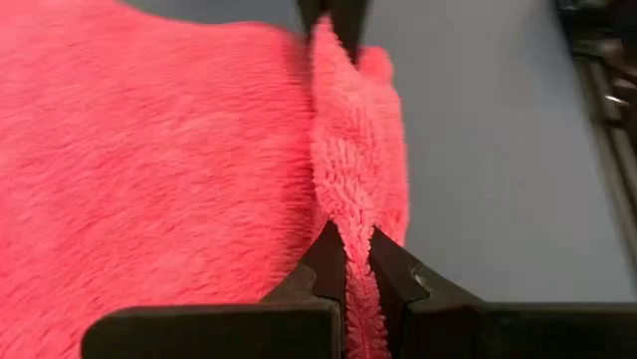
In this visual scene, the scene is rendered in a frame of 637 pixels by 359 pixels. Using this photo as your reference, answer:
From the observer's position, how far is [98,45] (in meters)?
0.151

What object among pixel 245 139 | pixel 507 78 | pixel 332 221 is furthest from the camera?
pixel 507 78

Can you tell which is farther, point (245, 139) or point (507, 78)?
point (507, 78)

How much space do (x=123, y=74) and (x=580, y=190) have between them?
228 millimetres

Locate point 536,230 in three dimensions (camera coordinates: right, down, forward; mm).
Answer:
(100, 22, 148)

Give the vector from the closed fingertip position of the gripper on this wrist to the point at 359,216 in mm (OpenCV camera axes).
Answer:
(2, -8, -10)

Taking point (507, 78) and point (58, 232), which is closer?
point (58, 232)

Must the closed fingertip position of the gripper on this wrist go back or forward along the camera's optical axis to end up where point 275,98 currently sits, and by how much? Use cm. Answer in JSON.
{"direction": "forward", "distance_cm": 3.7}

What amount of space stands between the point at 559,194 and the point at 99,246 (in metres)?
0.205

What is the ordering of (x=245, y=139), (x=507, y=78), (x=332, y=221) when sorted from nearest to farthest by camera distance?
(x=332, y=221) → (x=245, y=139) → (x=507, y=78)

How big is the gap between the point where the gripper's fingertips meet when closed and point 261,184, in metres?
0.044

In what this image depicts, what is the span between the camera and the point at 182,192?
0.127 metres

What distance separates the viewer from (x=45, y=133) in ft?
0.433

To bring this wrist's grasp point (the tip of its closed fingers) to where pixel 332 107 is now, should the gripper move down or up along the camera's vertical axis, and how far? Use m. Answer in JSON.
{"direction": "up", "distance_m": 0.047}

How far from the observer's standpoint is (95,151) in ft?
0.429

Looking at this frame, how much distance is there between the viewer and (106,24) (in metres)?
0.156

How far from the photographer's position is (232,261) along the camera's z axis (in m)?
0.117

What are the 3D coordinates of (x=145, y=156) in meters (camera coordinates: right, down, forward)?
(-0.072, -0.011, 0.131)

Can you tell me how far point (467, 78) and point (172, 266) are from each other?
18.2cm

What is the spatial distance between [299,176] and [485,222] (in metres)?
0.087

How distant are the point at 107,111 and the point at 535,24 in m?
0.271

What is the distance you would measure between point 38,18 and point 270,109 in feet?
0.399

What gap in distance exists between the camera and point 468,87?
0.608 feet

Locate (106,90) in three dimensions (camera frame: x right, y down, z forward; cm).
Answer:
(-9.6, -4.1, 14.2)

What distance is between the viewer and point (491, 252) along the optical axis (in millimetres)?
139

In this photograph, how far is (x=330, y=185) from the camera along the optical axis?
0.106m

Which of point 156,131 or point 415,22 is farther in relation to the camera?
point 415,22
